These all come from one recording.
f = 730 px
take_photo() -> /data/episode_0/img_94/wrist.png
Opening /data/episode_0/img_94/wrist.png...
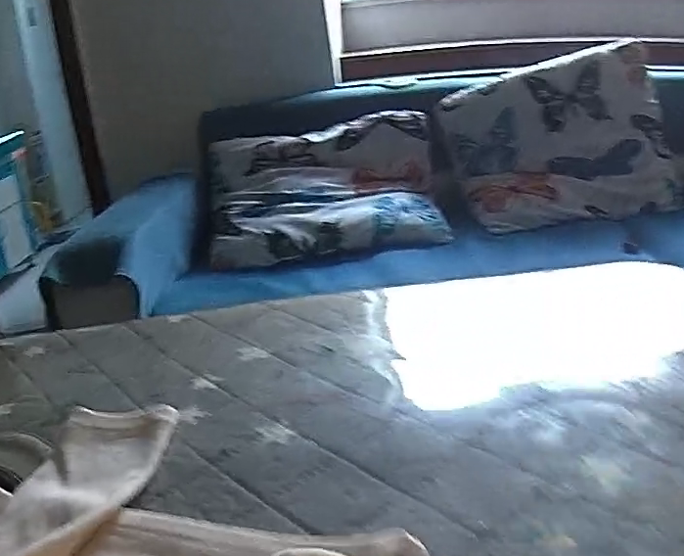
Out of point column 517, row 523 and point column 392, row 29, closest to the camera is point column 517, row 523.
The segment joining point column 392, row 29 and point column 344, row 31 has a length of 0.17 metres.
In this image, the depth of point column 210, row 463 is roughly 0.41 metres.
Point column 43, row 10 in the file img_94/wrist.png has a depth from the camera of 4.02 metres.
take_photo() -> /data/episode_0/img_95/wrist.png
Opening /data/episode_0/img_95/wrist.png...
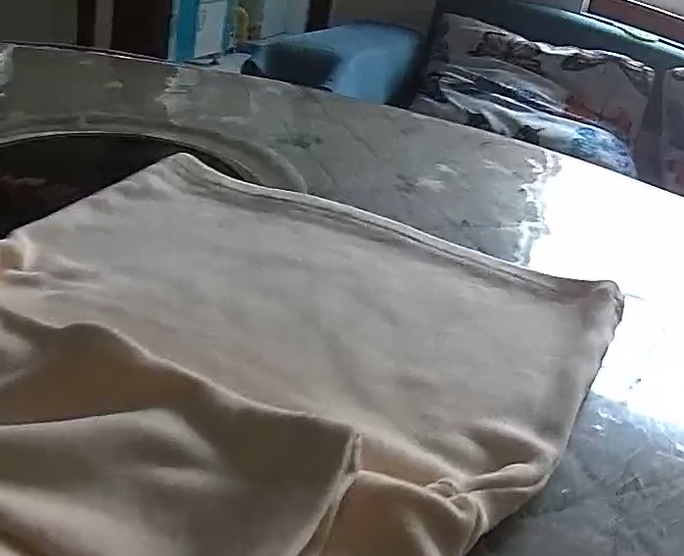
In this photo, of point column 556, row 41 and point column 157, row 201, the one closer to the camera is point column 157, row 201.
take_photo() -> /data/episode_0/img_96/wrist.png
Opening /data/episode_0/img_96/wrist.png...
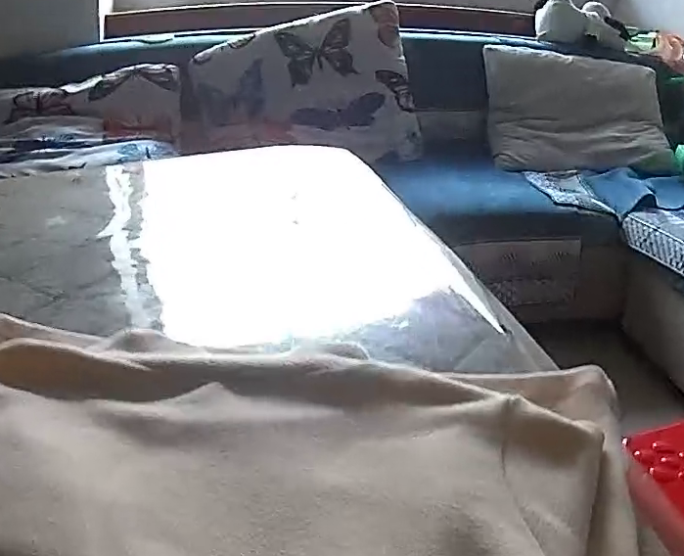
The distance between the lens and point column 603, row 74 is 2.08 metres.
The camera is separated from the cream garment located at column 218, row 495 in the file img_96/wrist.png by 0.19 metres.
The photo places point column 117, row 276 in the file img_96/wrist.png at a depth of 0.40 metres.
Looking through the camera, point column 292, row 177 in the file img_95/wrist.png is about 0.47 metres away.
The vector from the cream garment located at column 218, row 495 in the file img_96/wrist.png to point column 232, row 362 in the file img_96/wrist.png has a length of 0.07 metres.
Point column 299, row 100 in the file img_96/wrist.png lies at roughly 1.97 metres from the camera.
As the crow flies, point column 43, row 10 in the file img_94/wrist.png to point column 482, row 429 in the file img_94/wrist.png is 4.46 metres.
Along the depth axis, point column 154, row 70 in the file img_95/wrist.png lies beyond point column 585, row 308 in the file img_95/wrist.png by 0.35 metres.
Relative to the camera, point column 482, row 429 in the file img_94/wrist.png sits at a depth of 0.40 metres.
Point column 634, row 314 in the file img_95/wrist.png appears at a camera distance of 0.37 metres.
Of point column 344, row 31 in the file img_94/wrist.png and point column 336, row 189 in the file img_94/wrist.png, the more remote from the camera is point column 344, row 31 in the file img_94/wrist.png.
